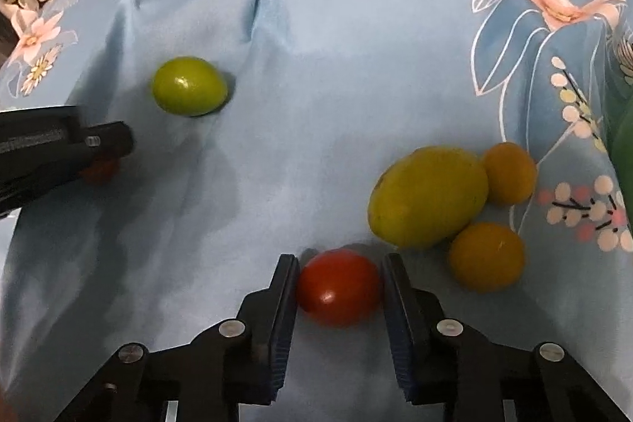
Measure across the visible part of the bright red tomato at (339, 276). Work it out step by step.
Real size ≈ 2.6 cm
Edges: (339, 248), (339, 327)
Size in pixels = 327 - 248 = 79 px
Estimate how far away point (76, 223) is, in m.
0.148
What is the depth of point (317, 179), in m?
0.151
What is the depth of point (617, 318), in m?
0.077
